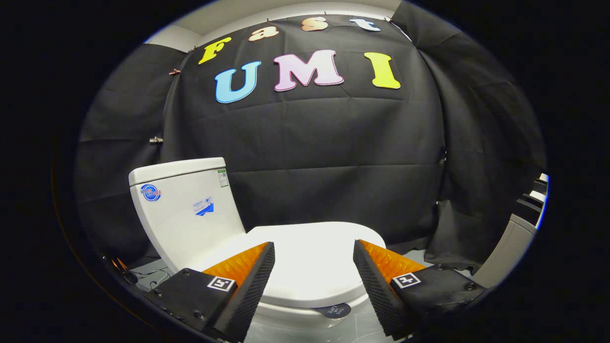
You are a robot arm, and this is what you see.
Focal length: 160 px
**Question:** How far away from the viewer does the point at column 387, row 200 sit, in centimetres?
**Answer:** 78 cm

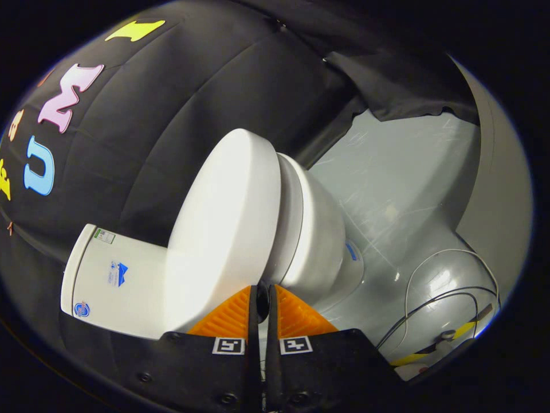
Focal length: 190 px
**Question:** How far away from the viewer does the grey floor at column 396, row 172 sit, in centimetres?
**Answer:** 58 cm

